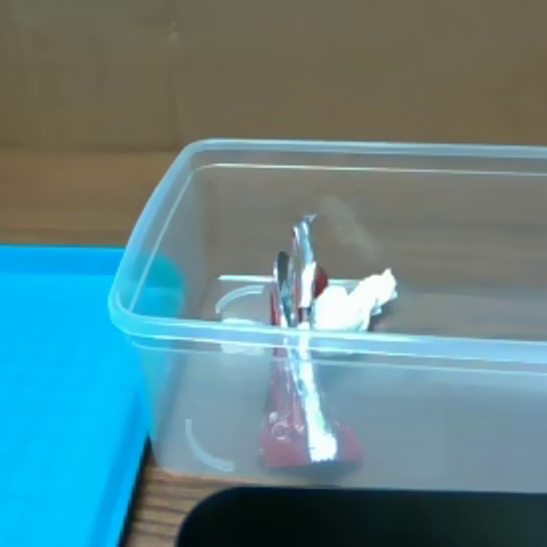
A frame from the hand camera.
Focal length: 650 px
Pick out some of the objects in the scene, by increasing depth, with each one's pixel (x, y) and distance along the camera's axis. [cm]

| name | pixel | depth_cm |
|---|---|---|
| silver red wrapper | [300, 430] | 27.6 |
| crumpled white tissue | [338, 308] | 36.5 |

